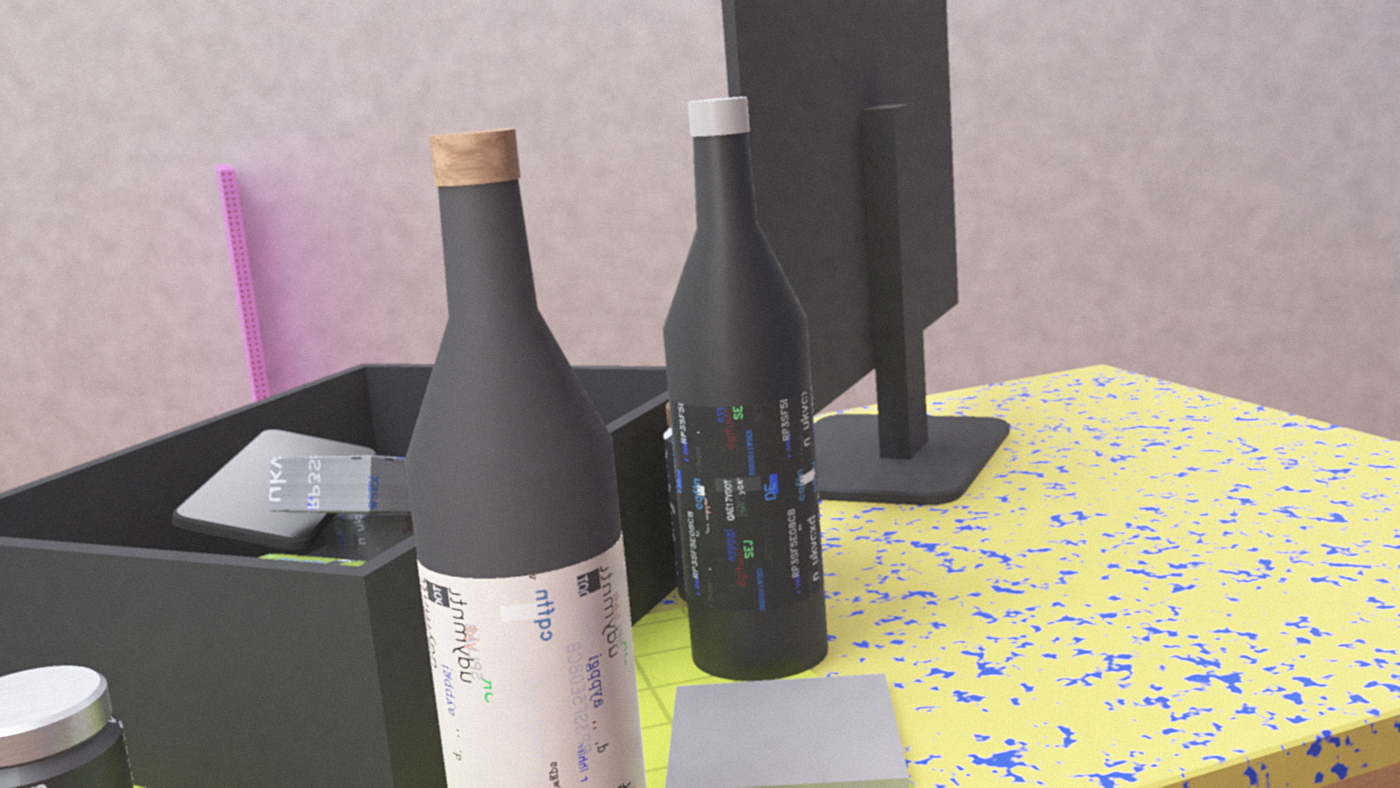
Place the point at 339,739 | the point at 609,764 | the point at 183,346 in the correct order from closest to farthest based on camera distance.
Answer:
the point at 609,764
the point at 339,739
the point at 183,346

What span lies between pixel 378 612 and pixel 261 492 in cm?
25.0

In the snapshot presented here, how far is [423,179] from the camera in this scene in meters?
3.814

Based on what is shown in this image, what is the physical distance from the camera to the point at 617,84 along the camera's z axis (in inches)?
145.44

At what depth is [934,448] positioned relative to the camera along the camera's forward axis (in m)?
1.103

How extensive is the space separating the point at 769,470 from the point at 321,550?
429 millimetres

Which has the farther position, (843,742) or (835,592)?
(835,592)

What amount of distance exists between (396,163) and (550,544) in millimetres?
3492

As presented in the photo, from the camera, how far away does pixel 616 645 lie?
506 mm

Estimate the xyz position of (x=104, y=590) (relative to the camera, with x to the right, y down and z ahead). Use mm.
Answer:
(-279, 92, 648)

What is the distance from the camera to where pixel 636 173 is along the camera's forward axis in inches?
147.41

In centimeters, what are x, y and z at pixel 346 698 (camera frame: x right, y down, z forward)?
(-15.4, 13.3, 60.4)

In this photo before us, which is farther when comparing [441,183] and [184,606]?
[184,606]

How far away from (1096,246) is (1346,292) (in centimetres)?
65.4

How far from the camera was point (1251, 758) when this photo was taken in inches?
24.33

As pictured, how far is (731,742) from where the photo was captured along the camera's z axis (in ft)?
2.143

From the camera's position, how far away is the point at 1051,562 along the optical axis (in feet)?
2.845
